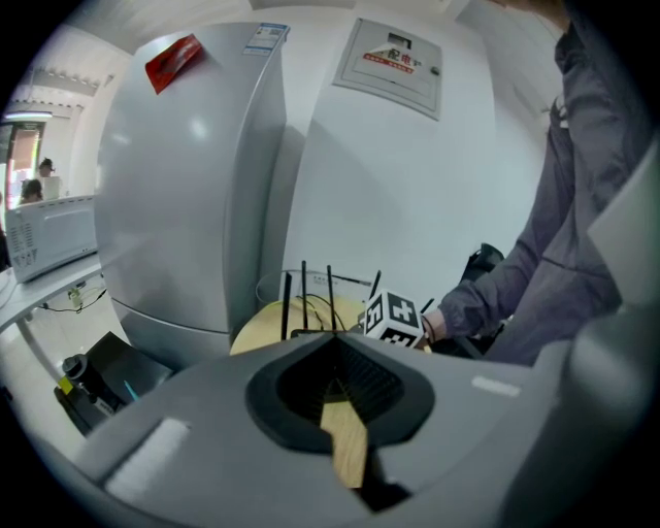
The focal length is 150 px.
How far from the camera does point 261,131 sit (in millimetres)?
346

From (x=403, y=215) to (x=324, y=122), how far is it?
0.49 metres

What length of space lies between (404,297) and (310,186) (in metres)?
0.52

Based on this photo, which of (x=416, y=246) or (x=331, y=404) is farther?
(x=416, y=246)

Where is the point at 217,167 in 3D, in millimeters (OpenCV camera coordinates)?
(-231, -193, 243)

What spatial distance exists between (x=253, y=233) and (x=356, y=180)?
0.45 meters

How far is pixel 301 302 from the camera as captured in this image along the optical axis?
0.56 metres

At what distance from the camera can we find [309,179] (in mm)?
551

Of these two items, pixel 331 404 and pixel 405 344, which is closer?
pixel 405 344

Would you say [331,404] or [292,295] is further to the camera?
[292,295]

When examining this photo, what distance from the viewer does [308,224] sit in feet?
1.99

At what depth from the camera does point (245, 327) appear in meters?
0.39

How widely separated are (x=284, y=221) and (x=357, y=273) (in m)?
0.47

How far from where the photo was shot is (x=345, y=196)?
0.58m

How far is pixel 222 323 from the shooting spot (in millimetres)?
365

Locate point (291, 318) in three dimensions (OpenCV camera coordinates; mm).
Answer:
(-130, 179, 479)

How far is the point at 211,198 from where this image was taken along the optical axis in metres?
0.26

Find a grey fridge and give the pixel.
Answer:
[186, 174]
